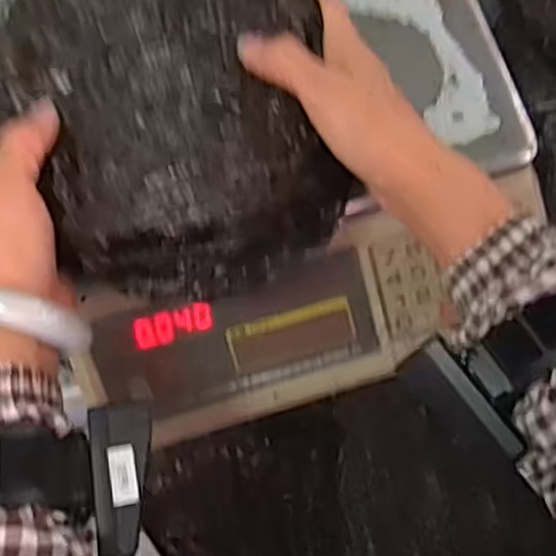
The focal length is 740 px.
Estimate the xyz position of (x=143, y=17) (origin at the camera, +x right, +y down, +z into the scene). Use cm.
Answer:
(-7.3, -14.0, 39.5)

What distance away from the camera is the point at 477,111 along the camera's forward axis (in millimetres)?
462

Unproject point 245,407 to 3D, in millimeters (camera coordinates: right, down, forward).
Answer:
(-21, 87, 510)

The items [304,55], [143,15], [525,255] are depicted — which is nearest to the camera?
[525,255]

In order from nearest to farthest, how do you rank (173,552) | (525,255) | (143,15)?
(525,255), (143,15), (173,552)

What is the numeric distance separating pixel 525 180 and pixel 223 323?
22.2cm

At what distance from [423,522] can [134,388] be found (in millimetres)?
281

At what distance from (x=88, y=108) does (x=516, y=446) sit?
27.4cm

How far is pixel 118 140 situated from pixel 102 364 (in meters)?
0.18

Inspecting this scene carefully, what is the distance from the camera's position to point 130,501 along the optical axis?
1.169 feet

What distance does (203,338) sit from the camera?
1.635 feet

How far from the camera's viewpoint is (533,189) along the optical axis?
0.48m

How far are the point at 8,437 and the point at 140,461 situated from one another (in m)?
0.06

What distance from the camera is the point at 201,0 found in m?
0.39

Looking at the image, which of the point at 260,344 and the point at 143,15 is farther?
the point at 260,344

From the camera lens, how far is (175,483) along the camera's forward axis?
0.65 meters

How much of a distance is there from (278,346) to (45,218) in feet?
0.63

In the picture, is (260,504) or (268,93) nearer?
(268,93)

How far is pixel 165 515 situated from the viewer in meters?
0.65

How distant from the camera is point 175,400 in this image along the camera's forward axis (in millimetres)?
507

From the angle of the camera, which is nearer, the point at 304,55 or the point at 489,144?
the point at 304,55

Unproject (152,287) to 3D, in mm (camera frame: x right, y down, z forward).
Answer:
(-67, 4, 403)

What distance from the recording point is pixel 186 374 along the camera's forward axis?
503mm
